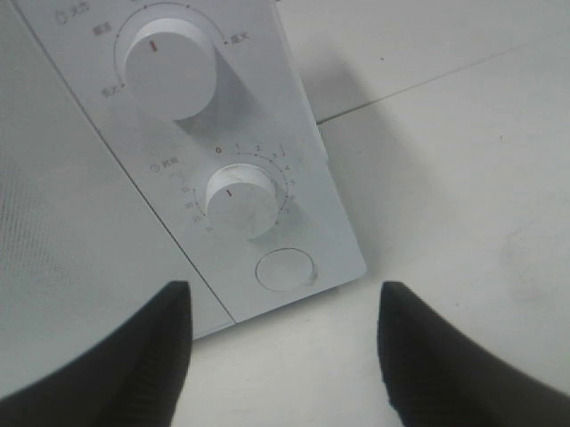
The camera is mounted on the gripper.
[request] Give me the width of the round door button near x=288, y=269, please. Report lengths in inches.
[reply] Something like 1.4 inches.
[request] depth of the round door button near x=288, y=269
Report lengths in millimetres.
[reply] I'd say 267 millimetres.
